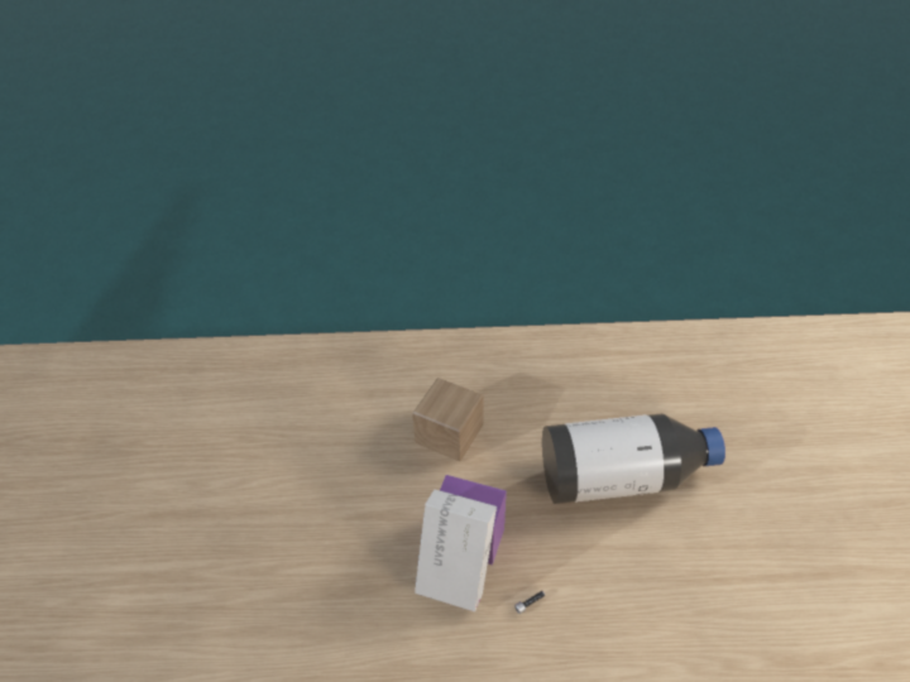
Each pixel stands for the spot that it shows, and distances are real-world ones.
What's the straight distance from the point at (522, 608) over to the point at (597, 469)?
Approximately 113 mm.
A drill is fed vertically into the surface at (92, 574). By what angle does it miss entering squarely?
Approximately 0°.
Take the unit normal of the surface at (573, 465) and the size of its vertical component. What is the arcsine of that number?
Approximately 52°.
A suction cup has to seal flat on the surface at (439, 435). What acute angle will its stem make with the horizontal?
Approximately 0°.
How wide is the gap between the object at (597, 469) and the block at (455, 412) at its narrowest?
Approximately 56 mm.
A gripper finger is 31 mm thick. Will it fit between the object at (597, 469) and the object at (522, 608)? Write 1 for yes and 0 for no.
1
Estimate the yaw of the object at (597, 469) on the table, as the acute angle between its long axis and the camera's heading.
Approximately 84°.
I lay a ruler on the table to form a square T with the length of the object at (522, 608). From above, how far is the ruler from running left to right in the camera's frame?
Approximately 59°.
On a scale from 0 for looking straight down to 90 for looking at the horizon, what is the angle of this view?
Approximately 44°.
